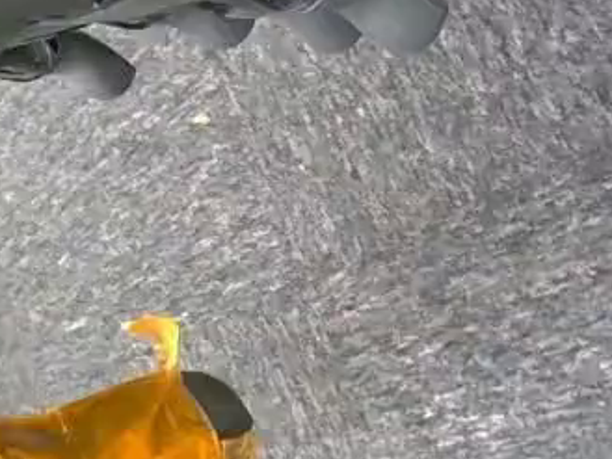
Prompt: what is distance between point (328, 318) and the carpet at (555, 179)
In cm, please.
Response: Roughly 24 cm.

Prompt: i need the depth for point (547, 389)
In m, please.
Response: Somewhere near 0.61 m.

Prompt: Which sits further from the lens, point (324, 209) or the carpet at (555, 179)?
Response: Point (324, 209) is deeper.

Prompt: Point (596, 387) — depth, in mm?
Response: 591 mm or so.

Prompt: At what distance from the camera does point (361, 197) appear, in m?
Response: Roughly 0.69 m from the viewpoint.

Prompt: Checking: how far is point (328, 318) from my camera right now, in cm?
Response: Roughly 73 cm.

